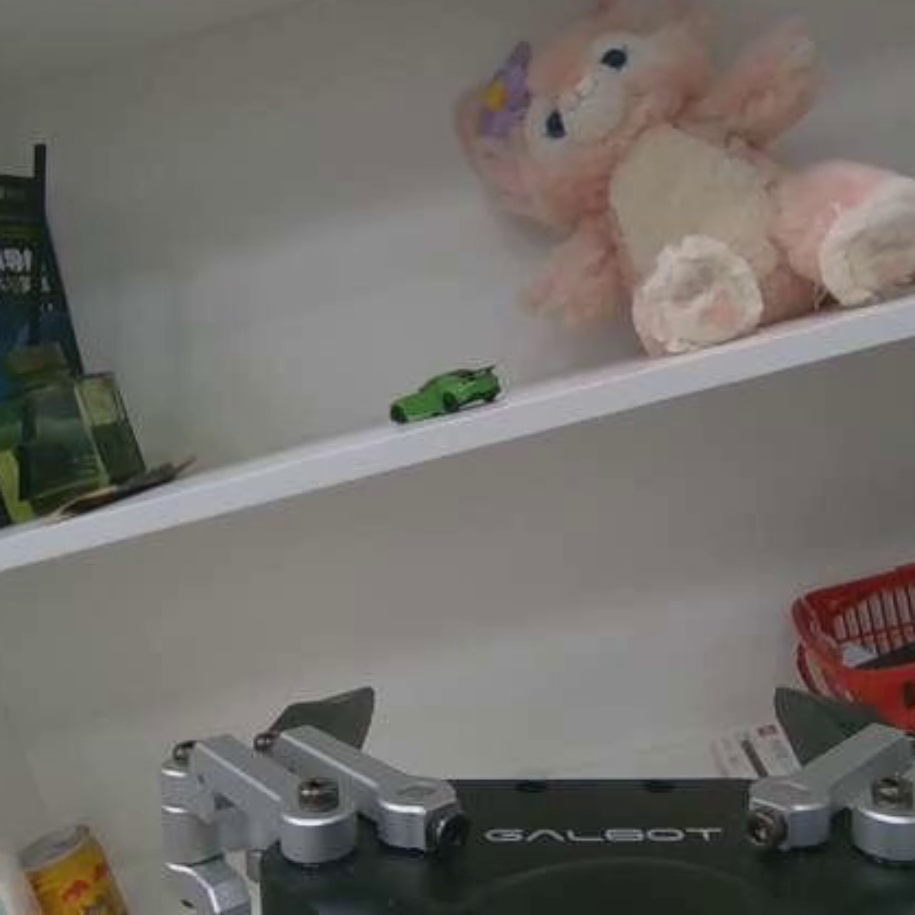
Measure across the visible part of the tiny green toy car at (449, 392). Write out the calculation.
Actual size ≈ 7.6 cm
Endpoints: (389, 407), (500, 380)
Size in the image = sqrt((500 - 389)^2 + (407 - 380)^2) = 114 px
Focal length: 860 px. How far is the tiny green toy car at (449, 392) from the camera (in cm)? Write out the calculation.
Depth = focal length * actual size / size in the image = 860 * 7.6 / 114 = 57.3 cm
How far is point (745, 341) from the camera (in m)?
0.48
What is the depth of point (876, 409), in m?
0.69
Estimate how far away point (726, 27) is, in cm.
63.8
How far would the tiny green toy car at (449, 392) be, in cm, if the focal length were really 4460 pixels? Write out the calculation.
Depth = focal length * actual size / size in the image = 4460 * 7.6 / 114 = 297.3 cm
